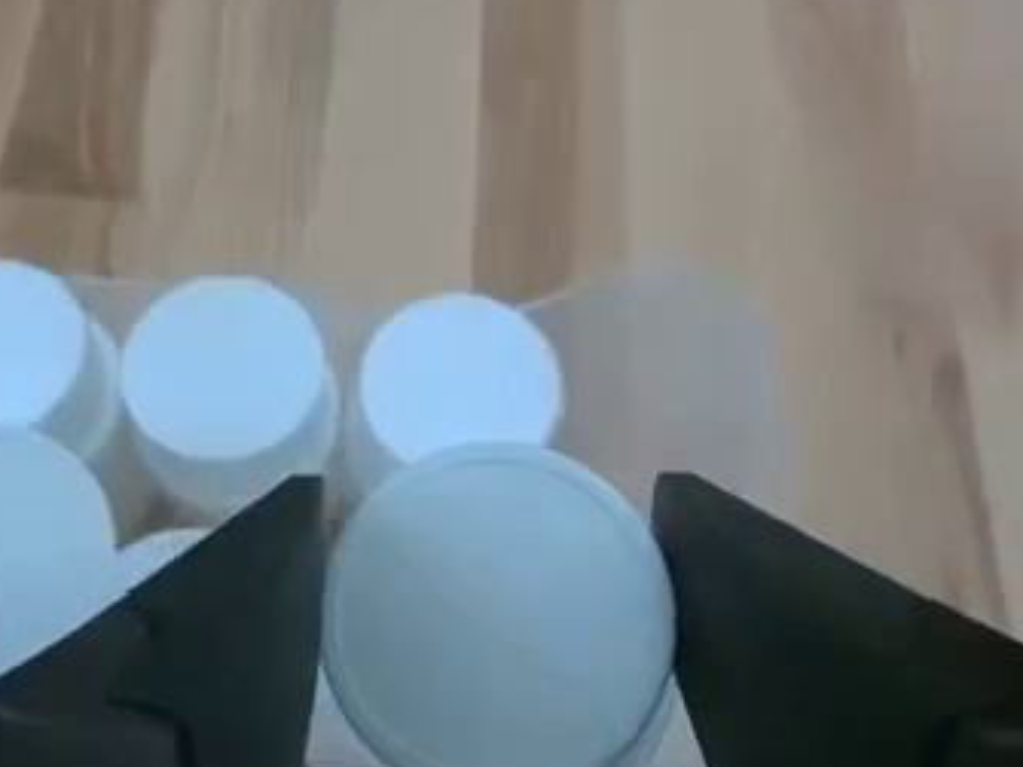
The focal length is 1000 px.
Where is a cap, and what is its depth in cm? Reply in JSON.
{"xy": [499, 591], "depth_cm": 9.6}
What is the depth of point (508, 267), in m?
0.268
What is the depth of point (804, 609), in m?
0.073
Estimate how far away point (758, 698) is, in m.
0.080
